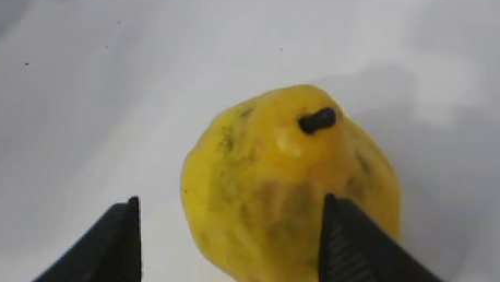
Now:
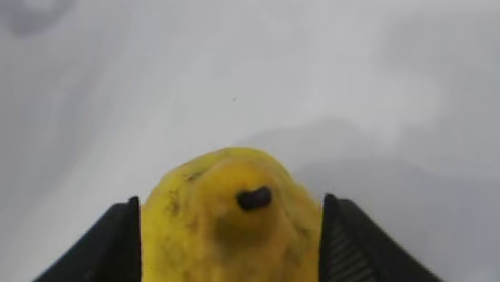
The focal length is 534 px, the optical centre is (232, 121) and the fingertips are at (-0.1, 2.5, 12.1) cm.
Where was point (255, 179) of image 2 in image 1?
[316, 102]
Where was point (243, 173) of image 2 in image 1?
[304, 96]
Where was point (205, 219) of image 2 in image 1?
[265, 144]
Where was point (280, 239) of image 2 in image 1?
[343, 165]
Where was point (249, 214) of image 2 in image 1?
[311, 137]
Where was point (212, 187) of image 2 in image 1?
[271, 112]
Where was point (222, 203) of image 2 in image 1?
[282, 127]
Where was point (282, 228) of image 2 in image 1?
[345, 153]
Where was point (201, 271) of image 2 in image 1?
[259, 203]
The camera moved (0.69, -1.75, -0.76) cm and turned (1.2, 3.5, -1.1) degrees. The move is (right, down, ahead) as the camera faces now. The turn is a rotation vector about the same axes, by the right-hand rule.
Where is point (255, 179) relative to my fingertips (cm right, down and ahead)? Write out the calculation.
In image 1: (316, 102)
Lens distortion: small
With the camera's turn undone = (316, 102) rotated by (-1.2, -3.5, 1.1) degrees = (283, 115)
Parallax in y = 115 - 179 = -64 px
Pixels from centre = 115 - 121 = -6 px
Depth = (focal length × move down - pixels from centre × move ahead) / parallax = (534 × (-1.75) - (-6) × (-0.76)) / (-64) = (-934.5 - 4.56) / (-64) = -939.06 / (-64) = 14.7 cm
Right of the camera = (x - centre x) × depth / focal length = (255 - 232) × 14.7 / 534 = 0.6 cm
Down from the camera = (y - centre y) × depth / focal length = (179 - 121) × 14.7 / 534 = 1.6 cm
Offset = (right, down, depth) - fingertips = (0.6, 1.6, 14.7) - (-0.1, 2.5, 12.1) = (0.7, -0.9, 2.6) cm
Between the fingers? no
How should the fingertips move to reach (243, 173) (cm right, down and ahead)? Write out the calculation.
In image 1: (304, 96)
Lens distortion: small
With the camera's turn undone = (304, 96) rotated by (-1.2, -3.5, 1.1) degrees = (271, 108)
Parallax in y = 108 - 173 = -65 px
Pixels from centre = 108 - 121 = -13 px
Depth = (focal length × move down - pixels from centre × move ahead) / parallax = (534 × (-1.75) - (-13) × (-0.76)) / (-65) = (-934.5 - 9.88) / (-65) = -944.38 / (-65) = 14.5 cm
Right of the camera = (x - centre x) × depth / focal length = (243 - 232) × 14.5 / 534 = 0.3 cm
Down from the camera = (y - centre y) × depth / focal length = (173 - 121) × 14.5 / 534 = 1.4 cm
Offset = (right, down, depth) - fingertips = (0.3, 1.4, 14.5) - (-0.1, 2.5, 12.1) = (0.4, -1.1, 2.4) cm
Between the fingers? no
